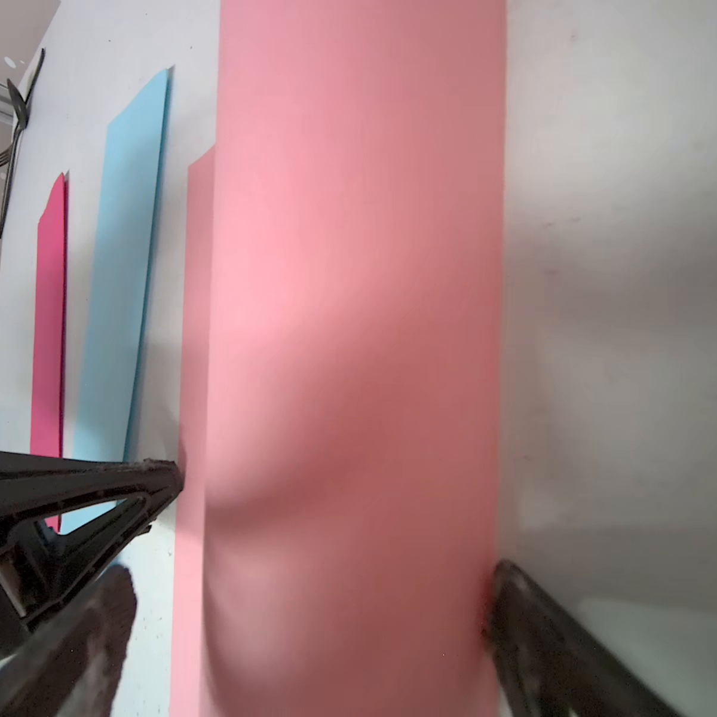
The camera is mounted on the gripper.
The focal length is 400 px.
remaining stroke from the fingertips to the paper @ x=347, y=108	27 millimetres
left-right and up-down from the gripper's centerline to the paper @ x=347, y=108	right by 2 millimetres, then up by 93 millimetres
